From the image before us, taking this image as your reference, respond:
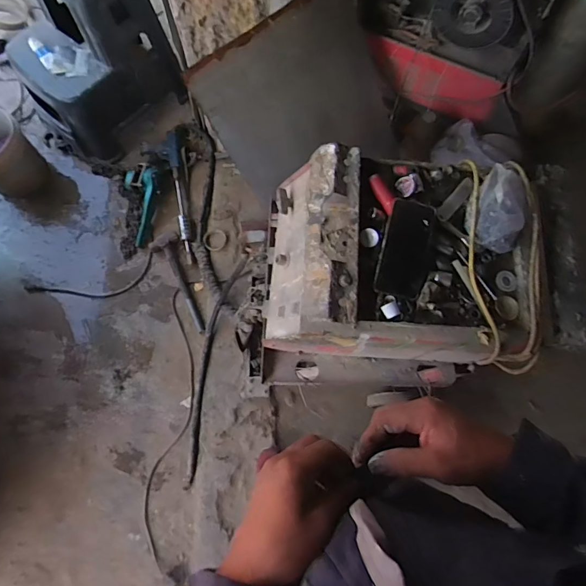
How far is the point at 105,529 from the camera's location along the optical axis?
1409 mm

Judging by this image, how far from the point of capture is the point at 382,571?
0.973 ft

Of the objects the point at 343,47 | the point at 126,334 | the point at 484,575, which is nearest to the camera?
the point at 484,575

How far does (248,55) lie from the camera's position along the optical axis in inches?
46.90

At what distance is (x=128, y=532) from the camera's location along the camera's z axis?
141.0cm

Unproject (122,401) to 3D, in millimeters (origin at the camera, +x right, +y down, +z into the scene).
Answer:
(-574, 362, 1500)

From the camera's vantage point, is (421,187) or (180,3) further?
(180,3)

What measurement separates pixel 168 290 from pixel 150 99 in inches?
31.79

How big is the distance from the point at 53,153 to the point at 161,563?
1577 millimetres

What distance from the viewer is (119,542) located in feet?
4.615

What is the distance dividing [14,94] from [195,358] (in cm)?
139.4

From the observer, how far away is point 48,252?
1.648 metres

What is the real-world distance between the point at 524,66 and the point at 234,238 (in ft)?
3.776

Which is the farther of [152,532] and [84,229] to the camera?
[84,229]

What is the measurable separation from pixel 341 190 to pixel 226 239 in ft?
3.177

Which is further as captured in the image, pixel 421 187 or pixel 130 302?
pixel 130 302

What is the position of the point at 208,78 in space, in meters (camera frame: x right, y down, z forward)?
(-0.239, -0.613, 1.188)

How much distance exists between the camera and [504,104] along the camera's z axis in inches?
58.03

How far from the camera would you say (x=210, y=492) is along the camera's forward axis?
1.420 metres

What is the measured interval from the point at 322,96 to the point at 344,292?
736 mm

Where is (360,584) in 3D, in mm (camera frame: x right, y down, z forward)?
(47, 199, 311)

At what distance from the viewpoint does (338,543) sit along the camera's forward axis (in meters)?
0.364

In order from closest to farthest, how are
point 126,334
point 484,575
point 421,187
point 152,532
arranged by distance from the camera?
point 484,575 < point 421,187 < point 152,532 < point 126,334
